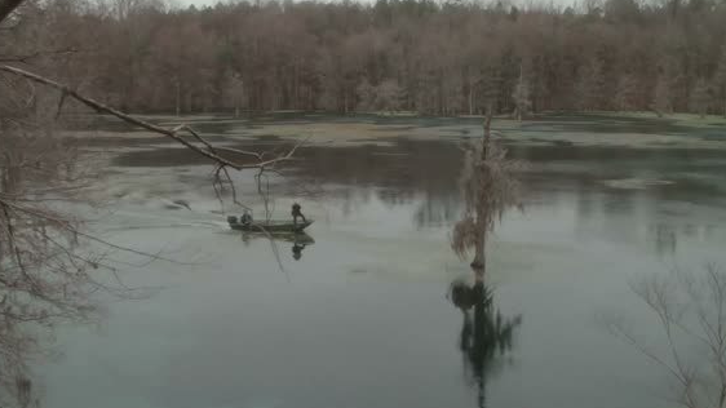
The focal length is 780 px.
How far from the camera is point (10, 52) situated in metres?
8.58

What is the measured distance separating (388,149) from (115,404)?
36622 mm

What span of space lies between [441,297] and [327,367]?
4861mm

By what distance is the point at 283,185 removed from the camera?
116 ft

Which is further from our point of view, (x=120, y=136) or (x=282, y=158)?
(x=120, y=136)

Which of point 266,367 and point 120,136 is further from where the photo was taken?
point 120,136

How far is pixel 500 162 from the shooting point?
20908 millimetres

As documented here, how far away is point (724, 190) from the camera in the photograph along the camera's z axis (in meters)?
33.0

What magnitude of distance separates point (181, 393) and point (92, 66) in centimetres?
848

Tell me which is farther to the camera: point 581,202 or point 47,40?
point 581,202

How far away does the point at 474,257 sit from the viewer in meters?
21.5

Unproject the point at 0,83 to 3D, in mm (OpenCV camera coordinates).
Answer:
(-3478, -1159, 7505)

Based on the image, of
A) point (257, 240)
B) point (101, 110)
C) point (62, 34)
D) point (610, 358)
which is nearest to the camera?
point (101, 110)

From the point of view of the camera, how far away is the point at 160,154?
48.2 metres

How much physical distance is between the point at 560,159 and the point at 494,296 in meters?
26.6

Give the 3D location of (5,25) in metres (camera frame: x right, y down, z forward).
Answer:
(-3.66, -1.83, 8.01)

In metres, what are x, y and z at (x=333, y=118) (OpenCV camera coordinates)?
(-2.90, -8.59, 78.43)

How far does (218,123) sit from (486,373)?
196 ft

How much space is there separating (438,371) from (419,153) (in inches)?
1272

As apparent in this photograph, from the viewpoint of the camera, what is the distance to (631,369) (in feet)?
49.4

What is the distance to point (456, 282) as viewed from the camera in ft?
65.9

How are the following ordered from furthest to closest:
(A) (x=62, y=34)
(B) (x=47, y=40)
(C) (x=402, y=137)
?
(C) (x=402, y=137) → (A) (x=62, y=34) → (B) (x=47, y=40)

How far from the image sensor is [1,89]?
778 centimetres
